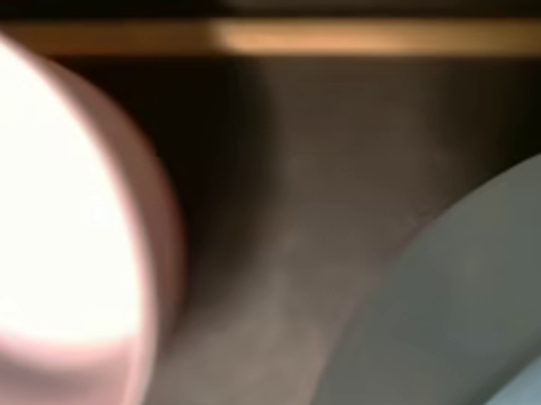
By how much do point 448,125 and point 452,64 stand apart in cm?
1.4

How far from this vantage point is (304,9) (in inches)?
6.60

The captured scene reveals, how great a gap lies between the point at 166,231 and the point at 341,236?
0.042m

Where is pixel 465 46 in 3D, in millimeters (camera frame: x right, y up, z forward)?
(44, 34, 160)

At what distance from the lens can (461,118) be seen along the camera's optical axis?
6.40 inches

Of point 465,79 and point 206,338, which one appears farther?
point 206,338

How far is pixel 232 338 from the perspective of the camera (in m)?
0.186

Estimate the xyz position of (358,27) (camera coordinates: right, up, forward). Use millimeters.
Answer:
(20, 40, 165)

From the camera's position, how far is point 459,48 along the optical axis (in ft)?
0.526

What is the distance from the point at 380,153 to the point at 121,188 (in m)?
0.062

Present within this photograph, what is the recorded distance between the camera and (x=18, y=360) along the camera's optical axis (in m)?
0.203

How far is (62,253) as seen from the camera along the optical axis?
0.194m

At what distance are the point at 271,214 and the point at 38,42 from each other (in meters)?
0.074

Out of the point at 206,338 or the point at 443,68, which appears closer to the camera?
the point at 443,68

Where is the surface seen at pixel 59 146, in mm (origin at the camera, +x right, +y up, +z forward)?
(-54, 14, 185)

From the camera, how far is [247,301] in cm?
18.3

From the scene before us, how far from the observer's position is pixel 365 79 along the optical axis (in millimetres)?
167

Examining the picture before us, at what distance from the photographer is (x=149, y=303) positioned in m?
0.141

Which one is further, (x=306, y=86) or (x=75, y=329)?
(x=75, y=329)

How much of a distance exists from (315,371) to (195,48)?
8.6 cm

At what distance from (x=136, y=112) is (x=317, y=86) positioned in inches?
1.84
